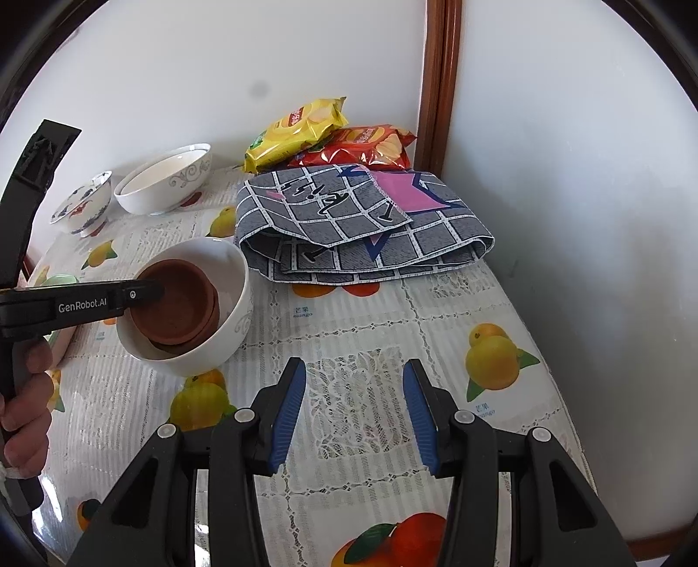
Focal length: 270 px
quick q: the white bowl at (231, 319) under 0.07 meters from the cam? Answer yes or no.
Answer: no
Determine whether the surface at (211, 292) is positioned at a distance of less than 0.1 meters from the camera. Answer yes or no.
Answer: no
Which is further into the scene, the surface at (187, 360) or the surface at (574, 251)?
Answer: the surface at (574, 251)
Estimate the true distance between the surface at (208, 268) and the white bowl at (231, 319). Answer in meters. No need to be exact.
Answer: roughly 0.08 meters
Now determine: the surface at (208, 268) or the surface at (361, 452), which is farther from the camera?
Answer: the surface at (208, 268)
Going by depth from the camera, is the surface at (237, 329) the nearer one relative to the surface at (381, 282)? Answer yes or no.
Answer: yes
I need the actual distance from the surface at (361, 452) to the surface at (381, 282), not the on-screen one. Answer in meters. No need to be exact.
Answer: roughly 0.16 meters
